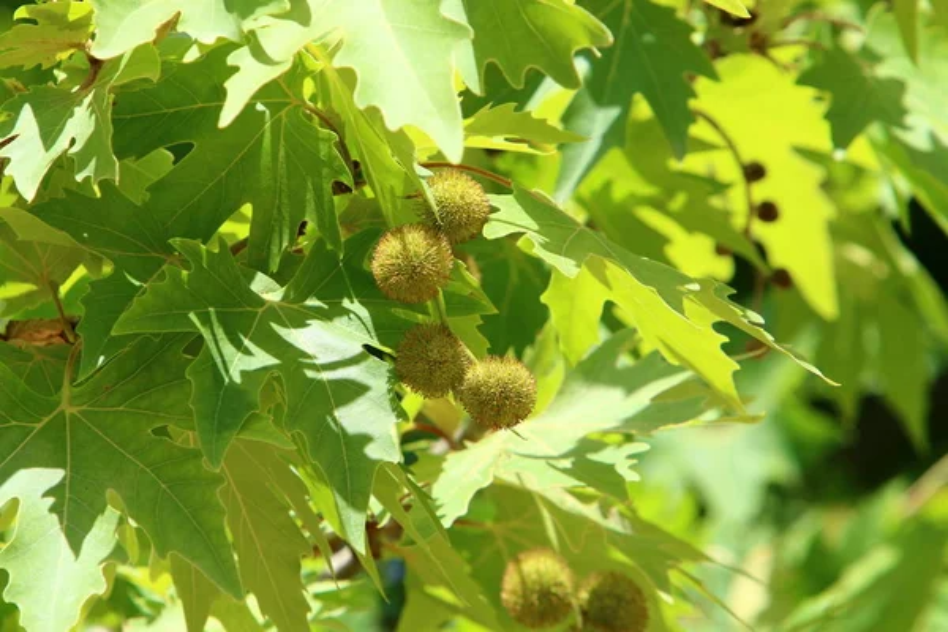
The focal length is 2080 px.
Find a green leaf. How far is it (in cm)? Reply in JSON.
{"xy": [635, 291], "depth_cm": 71.2}
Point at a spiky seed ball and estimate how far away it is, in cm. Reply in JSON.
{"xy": [411, 263], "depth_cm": 67.1}
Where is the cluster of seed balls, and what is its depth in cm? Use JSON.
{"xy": [422, 280], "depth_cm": 67.4}
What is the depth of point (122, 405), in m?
0.696
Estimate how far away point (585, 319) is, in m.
0.802
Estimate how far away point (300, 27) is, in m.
0.649
